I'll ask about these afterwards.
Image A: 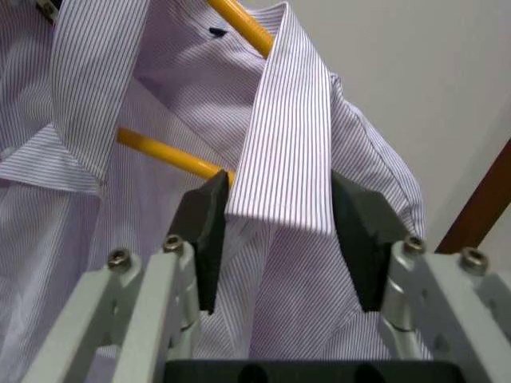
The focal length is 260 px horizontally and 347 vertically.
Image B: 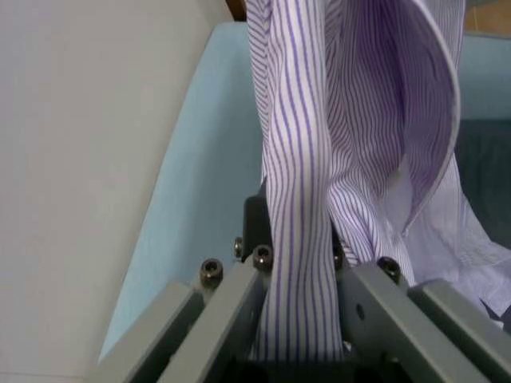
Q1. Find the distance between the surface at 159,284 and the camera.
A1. 0.465 metres.

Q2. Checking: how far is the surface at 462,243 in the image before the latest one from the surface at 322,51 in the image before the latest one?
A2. 0.418 metres.

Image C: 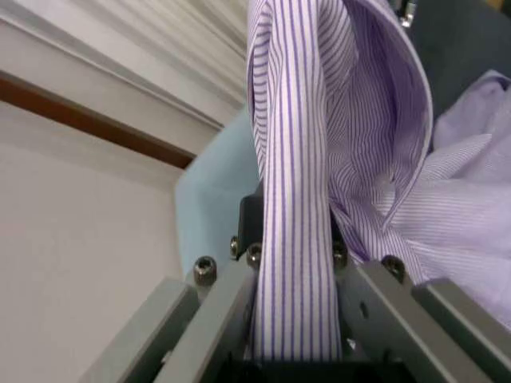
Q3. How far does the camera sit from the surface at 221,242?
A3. 0.647 metres.

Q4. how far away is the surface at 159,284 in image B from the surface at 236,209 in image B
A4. 0.208 metres.

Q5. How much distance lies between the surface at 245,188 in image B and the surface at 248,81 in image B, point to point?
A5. 0.197 metres.

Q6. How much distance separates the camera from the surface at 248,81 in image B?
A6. 0.632 metres.

